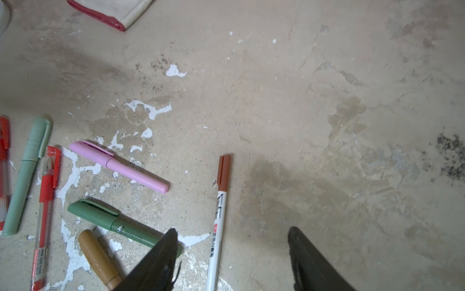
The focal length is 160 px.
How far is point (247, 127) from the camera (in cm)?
21.8
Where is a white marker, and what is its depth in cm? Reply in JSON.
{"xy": [219, 226], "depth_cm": 17.7}
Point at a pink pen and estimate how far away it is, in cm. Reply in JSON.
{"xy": [120, 166], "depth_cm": 19.7}
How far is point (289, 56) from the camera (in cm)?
25.0
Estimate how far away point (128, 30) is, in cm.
27.5
